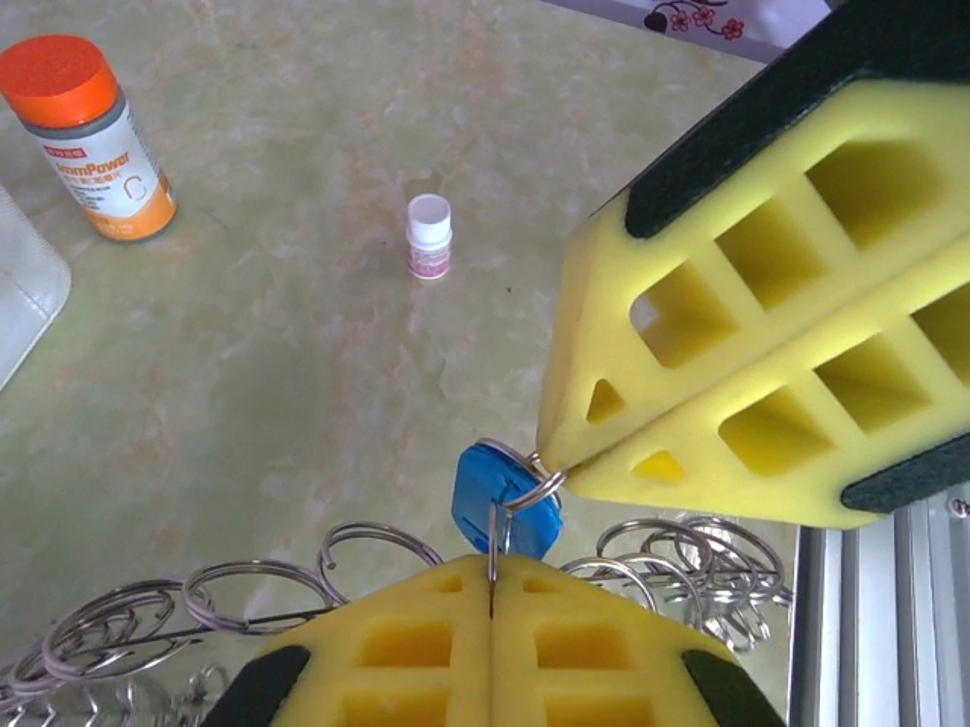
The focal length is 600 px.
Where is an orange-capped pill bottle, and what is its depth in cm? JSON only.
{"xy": [58, 84], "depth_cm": 29.4}
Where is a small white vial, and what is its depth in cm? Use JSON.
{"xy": [429, 211], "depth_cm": 35.1}
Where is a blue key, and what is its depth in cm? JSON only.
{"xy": [490, 476], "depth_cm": 10.2}
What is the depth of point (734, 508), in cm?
7.7
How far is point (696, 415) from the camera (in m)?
0.074
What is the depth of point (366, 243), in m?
0.400
